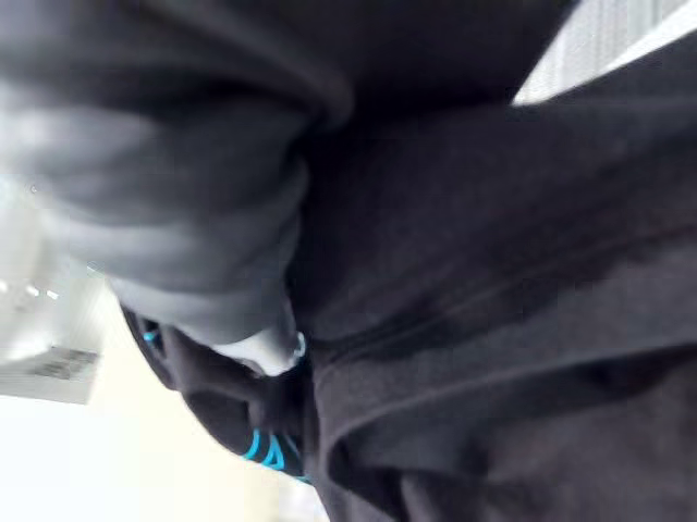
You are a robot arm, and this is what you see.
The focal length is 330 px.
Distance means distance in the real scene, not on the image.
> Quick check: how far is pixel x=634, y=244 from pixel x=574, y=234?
That's roughly 1.2cm.
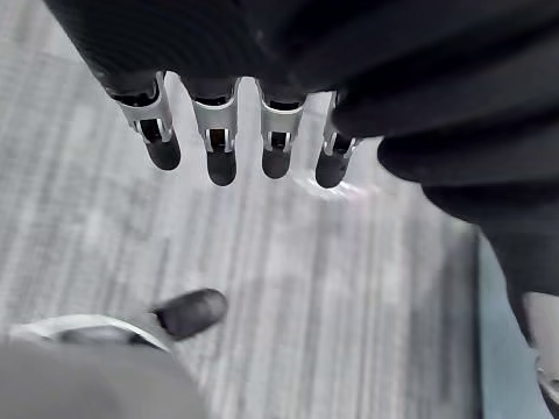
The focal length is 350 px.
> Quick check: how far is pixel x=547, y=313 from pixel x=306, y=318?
That's roughly 52.6cm.
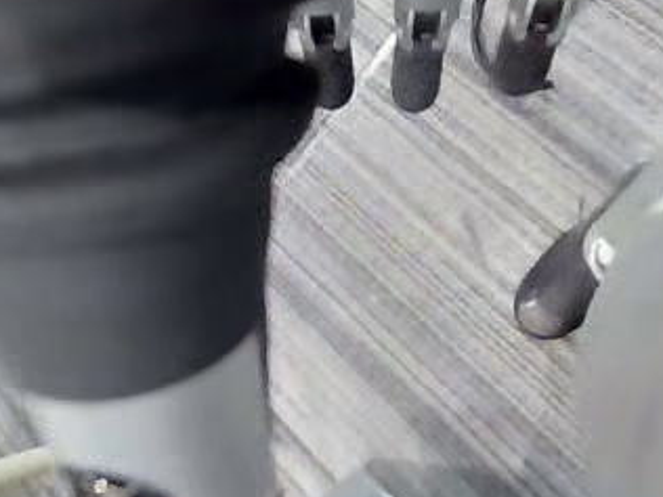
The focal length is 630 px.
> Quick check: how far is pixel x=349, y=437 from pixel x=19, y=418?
That's roughly 43.1cm.
